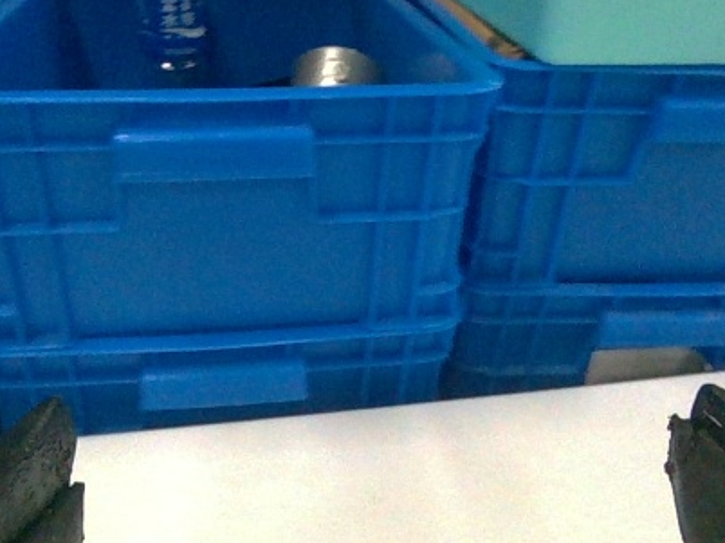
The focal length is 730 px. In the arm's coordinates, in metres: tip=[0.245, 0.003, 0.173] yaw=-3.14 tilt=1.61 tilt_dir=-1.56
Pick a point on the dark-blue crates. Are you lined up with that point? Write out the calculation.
Dark-blue crates: pixel (211, 208)
Where the gripper would land, going straight down: below the image
Gap right in the image ≈ -0.065 m
Gap up in the image ≈ 0.293 m
Image right, in the arm's axes = (cos(yaw), sin(yaw)) = (cos(-3.14), sin(-3.14)) = (-1.000, -0.002)
Image up, in the arm's axes = (-sin(yaw), cos(yaw)) = (0.002, -1.000)
Move = gap right × image right + gap up × image up = -0.065 × (-1.000, -0.002) + 0.293 × (0.002, -1.000) = (0.066, -0.293) m
Target = tip + move = (0.245, 0.003) + (0.066, -0.293) = (0.311, -0.290) m
Distance to move = √(0.066² + (-0.293)²) = 0.300 m
Lined up (within 0.02 m)? 0.300 ≥ 0.02, so no
